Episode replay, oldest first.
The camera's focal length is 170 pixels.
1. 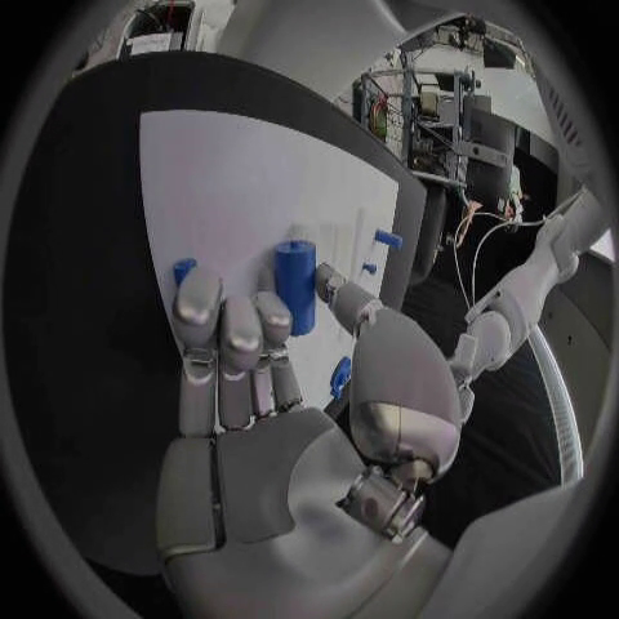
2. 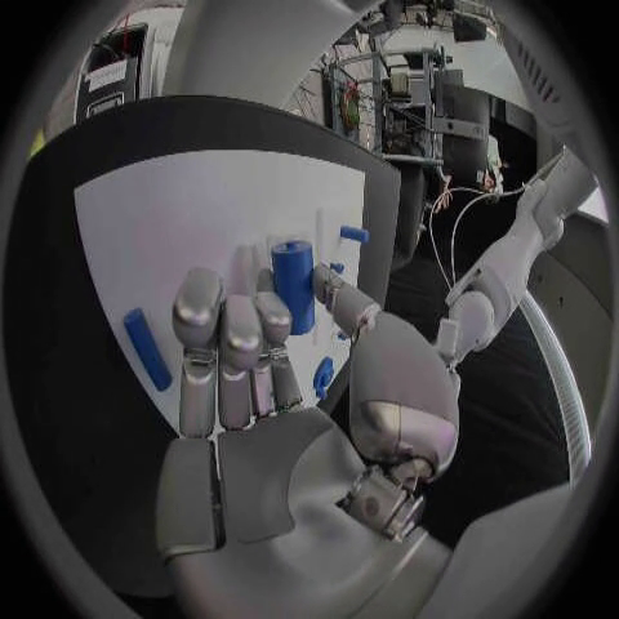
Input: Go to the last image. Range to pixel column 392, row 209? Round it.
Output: 0.50 meters
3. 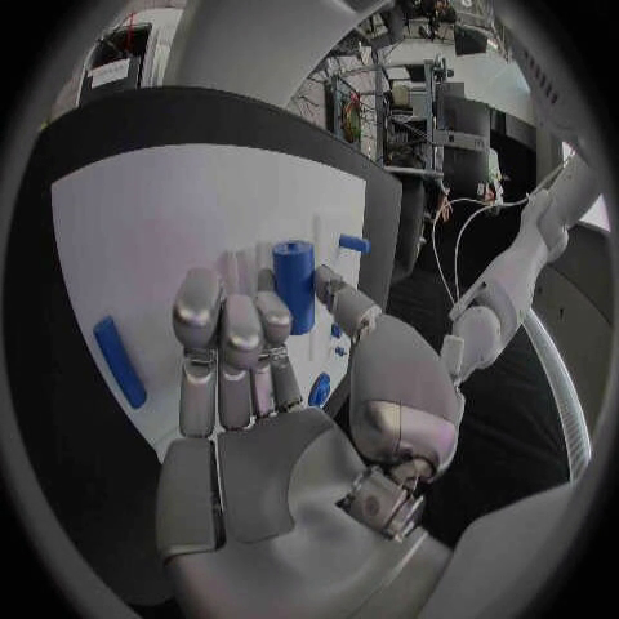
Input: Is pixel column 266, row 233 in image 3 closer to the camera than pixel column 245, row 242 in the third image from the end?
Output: no
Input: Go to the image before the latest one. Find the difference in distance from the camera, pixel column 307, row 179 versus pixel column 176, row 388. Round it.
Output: 0.06 meters
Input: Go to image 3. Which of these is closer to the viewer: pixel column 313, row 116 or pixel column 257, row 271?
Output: pixel column 257, row 271
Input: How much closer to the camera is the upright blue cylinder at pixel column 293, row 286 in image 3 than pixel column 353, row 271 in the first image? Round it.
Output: 0.10 meters
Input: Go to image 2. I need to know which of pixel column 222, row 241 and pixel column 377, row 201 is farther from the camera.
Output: pixel column 377, row 201
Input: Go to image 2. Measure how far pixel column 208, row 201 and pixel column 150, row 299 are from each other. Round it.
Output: 0.07 meters
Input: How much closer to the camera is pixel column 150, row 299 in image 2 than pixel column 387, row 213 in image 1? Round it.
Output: 0.18 meters
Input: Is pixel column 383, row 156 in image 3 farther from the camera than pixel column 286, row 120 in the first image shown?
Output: yes
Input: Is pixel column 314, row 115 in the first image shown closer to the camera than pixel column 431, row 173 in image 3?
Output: yes
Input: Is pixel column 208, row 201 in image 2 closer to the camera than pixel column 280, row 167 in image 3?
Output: yes
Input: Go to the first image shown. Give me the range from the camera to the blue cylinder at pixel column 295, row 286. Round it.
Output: 0.14 meters
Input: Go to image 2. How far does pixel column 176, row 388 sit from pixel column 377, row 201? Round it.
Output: 0.46 meters
